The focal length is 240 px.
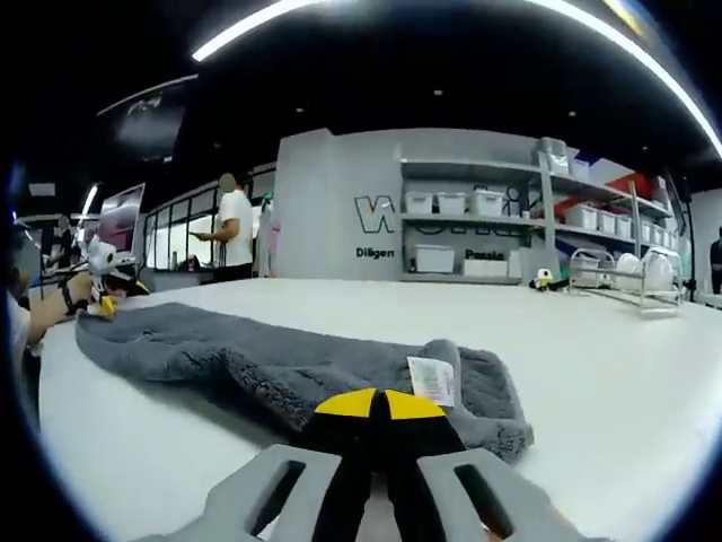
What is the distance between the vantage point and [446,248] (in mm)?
2296

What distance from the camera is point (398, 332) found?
35.4 centimetres

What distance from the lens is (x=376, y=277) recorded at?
2.849 m

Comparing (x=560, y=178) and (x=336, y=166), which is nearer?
(x=560, y=178)

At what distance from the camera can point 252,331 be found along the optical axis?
30.8 cm

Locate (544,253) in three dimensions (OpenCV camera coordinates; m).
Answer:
(1.557, -0.266, 1.784)

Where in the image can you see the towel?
(226, 351)

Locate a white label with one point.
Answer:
[429,378]

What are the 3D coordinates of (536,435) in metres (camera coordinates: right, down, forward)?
(0.107, 0.101, 0.106)

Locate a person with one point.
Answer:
(235, 232)

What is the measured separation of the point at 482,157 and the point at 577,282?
2402 mm

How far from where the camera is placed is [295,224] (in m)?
2.813

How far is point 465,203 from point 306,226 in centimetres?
185.9

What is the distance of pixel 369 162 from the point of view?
272.8cm

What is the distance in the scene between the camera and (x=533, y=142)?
2.290m

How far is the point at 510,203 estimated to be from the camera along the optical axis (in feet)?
7.985

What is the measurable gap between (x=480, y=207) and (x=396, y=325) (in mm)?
1990

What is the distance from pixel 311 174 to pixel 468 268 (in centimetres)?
217.2

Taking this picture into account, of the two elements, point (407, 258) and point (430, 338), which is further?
point (407, 258)

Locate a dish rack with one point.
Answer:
(626, 288)

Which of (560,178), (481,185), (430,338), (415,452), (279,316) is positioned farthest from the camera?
(481,185)
